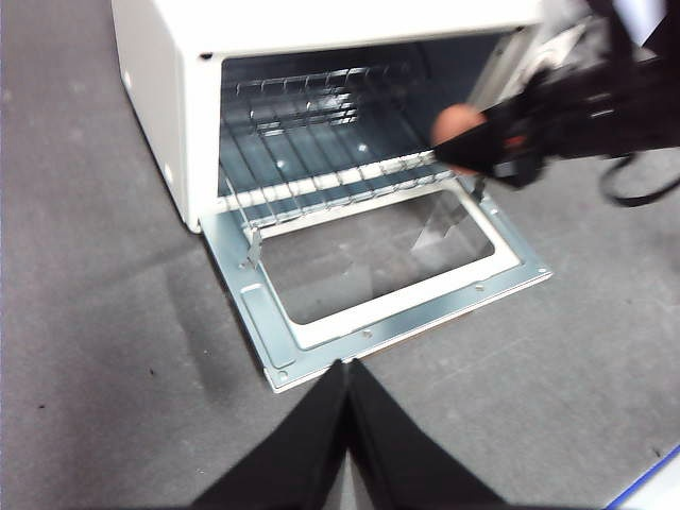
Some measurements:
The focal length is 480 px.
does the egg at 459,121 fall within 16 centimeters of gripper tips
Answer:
no
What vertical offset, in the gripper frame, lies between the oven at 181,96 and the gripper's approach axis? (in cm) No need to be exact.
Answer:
up 6 centimeters
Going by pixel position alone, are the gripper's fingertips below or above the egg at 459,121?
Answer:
below
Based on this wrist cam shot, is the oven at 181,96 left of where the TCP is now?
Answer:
yes
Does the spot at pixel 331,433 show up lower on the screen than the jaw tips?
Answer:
yes
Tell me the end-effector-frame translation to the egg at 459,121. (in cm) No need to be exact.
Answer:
right 9 centimeters, up 4 centimeters, forward 30 centimeters
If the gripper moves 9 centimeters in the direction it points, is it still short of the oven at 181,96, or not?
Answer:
yes
